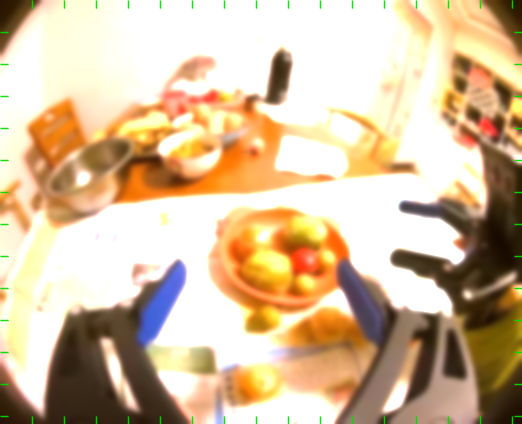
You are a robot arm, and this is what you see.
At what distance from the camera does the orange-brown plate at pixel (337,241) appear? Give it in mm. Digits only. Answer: 249
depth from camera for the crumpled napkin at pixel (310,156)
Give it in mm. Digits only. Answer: 455
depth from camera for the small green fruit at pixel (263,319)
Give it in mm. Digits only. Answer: 167
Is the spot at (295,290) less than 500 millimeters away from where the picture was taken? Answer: yes
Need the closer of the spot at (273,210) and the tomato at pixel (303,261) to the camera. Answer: tomato at pixel (303,261)
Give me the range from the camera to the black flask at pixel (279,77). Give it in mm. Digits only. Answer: 728
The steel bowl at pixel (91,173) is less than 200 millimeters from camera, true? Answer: no
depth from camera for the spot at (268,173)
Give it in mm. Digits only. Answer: 388
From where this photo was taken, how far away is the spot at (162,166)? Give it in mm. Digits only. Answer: 374
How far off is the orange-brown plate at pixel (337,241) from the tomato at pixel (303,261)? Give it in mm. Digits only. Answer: 66
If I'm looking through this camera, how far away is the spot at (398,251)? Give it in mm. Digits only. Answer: 120
